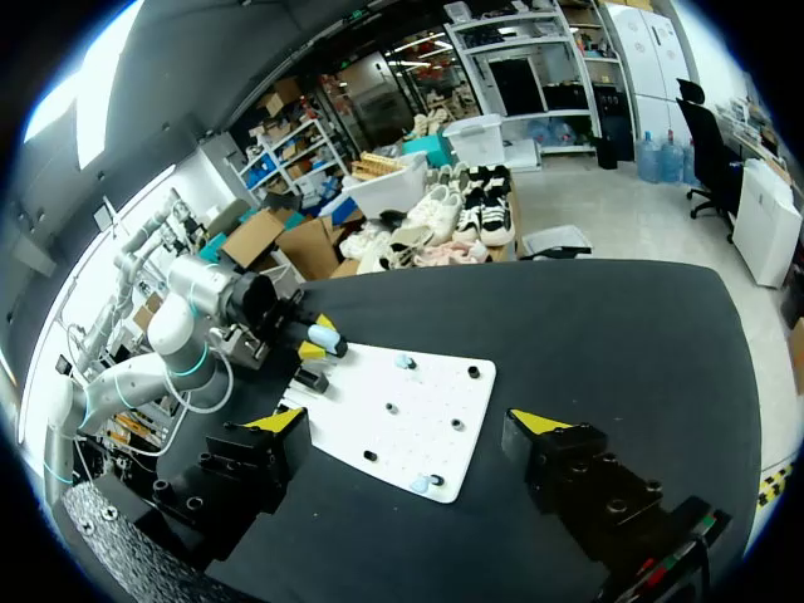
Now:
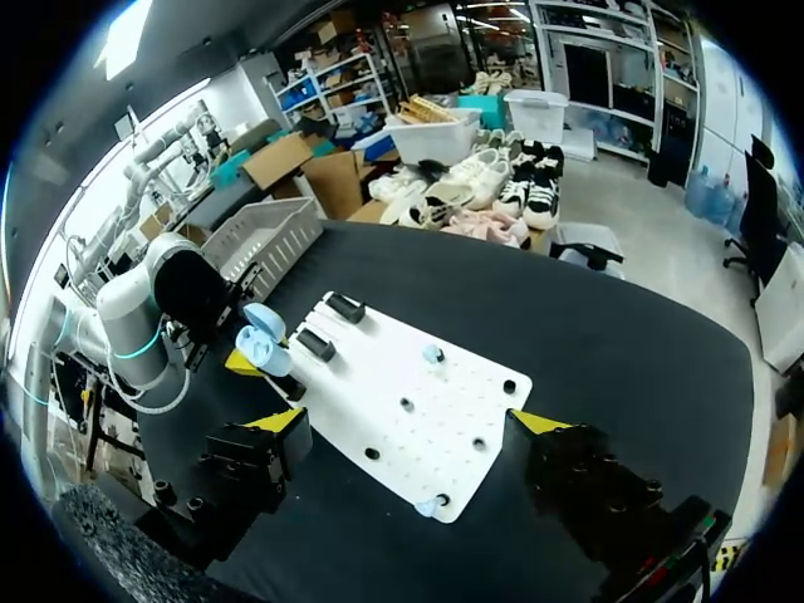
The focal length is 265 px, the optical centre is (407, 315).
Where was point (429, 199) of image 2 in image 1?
[393, 246]
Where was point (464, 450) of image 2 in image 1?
[447, 434]
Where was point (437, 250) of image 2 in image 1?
[401, 282]
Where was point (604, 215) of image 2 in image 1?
[565, 215]
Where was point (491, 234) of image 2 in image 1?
[453, 262]
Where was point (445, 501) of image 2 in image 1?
[438, 481]
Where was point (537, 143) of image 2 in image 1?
[481, 168]
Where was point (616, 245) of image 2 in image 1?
[583, 239]
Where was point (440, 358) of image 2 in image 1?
[412, 365]
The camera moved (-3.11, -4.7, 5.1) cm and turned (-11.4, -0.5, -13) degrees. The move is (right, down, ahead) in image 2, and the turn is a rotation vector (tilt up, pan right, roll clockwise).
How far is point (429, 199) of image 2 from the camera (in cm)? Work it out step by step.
Same point in image 1: (393, 246)
Lens distortion: too large to triangulate
Depth ≈ 72.7 cm
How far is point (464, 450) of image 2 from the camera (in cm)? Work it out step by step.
Same point in image 1: (447, 434)
Lens distortion: too large to triangulate
Depth ≈ 21.3 cm
